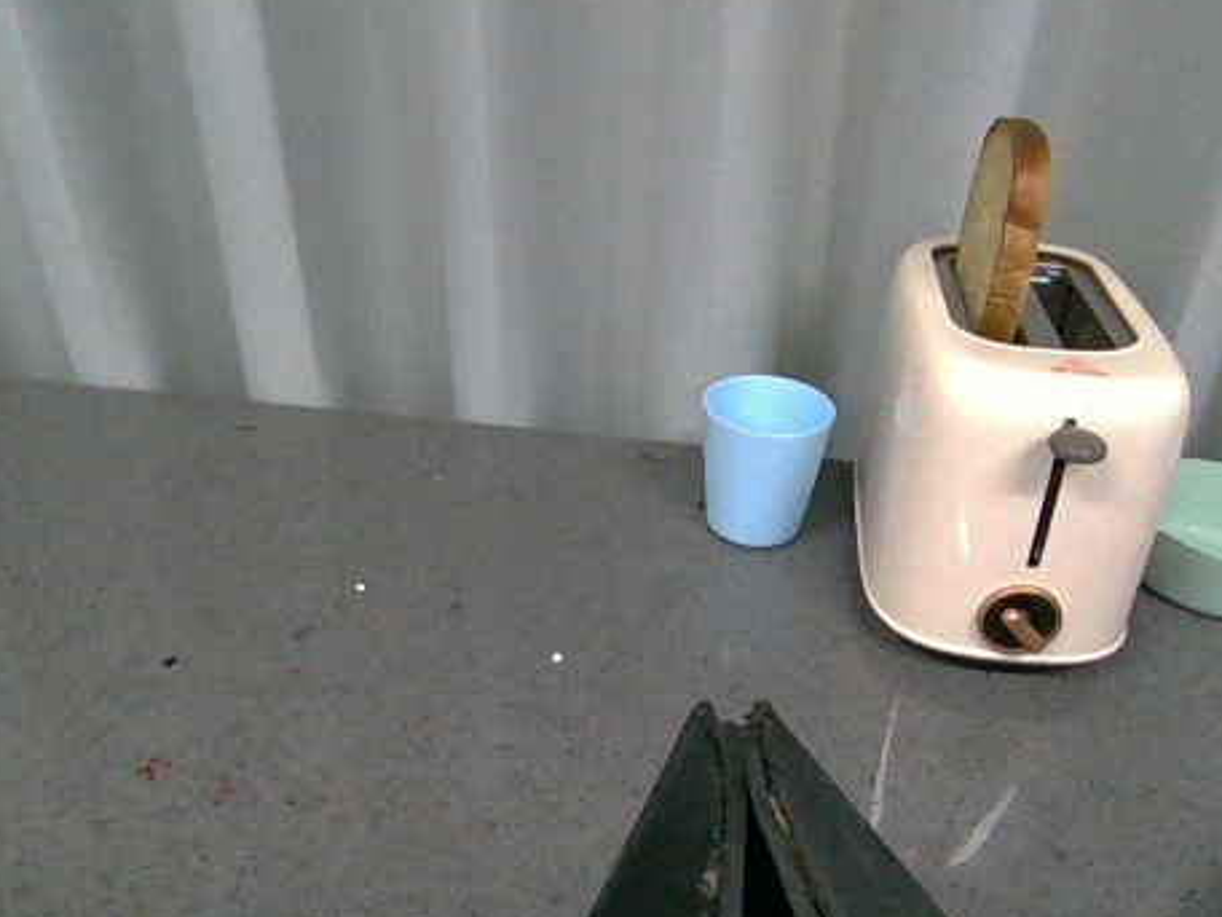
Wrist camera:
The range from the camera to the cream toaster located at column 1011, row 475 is 48.0 cm.
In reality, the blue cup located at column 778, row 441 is 6.6 cm wide.
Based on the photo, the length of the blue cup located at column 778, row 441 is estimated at 10.5 cm.
